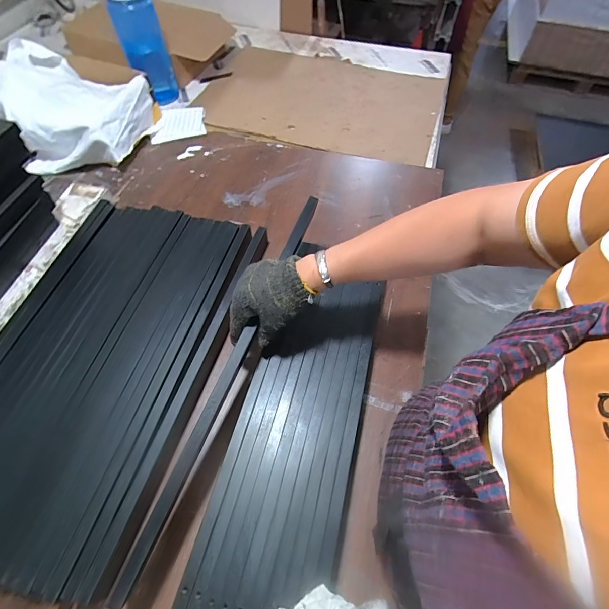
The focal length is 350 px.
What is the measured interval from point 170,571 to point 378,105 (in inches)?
44.73

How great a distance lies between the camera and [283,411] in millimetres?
463

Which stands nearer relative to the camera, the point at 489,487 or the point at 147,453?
the point at 489,487

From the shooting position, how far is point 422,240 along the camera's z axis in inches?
14.96

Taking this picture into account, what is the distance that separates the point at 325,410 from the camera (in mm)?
463

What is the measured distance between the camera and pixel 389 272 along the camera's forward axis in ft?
1.36

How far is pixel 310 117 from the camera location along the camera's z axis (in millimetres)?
946

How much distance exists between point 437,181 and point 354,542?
0.70 metres

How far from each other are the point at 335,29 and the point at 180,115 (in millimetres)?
1383

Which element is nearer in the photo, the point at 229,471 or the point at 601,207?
the point at 601,207

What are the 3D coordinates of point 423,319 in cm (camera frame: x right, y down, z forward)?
(20.5, 2.7, 59.3)

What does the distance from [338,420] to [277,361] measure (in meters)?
0.12

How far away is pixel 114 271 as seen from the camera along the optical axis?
624 millimetres

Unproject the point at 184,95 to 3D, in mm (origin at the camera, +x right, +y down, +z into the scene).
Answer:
(-345, -600, 1038)

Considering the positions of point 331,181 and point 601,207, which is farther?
point 331,181

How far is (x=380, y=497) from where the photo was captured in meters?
0.38

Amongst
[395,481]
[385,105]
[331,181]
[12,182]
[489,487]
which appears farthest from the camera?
[385,105]

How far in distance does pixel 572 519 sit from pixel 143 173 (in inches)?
35.48

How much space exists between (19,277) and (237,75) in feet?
2.80

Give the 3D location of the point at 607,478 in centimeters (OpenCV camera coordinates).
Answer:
(14.8, 8.5, 16.4)

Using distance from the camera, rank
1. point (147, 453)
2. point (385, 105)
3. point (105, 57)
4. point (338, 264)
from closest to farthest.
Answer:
point (338, 264) → point (147, 453) → point (385, 105) → point (105, 57)

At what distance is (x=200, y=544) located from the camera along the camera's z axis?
0.39m

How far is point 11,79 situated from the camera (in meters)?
0.76
